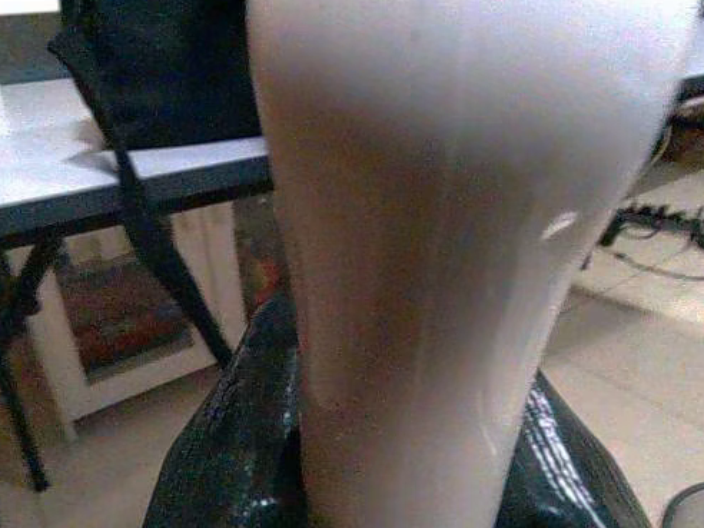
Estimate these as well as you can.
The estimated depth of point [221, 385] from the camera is 67 millimeters.
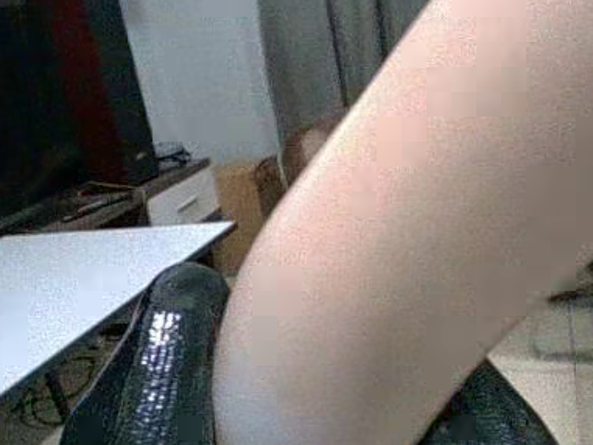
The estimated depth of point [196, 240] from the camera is 1036 millimeters.
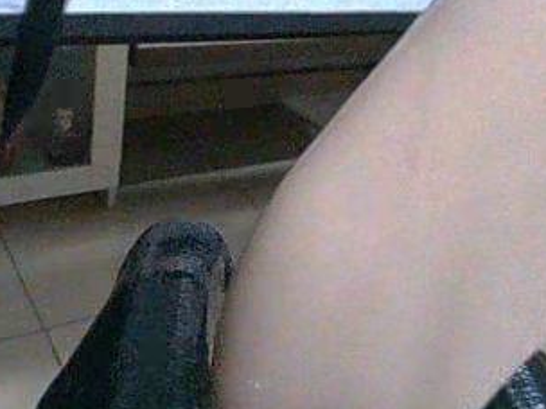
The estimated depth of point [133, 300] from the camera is 70 millimeters.
